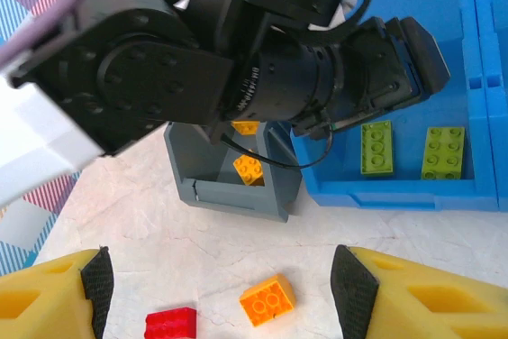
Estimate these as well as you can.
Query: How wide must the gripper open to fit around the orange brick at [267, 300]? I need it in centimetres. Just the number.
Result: 4
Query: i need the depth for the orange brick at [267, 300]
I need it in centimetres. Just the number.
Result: 35
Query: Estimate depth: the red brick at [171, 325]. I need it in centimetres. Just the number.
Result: 41
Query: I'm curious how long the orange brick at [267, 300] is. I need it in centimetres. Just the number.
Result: 5
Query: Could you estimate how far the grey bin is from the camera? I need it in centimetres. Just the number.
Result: 41
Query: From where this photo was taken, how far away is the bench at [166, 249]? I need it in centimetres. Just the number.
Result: 50
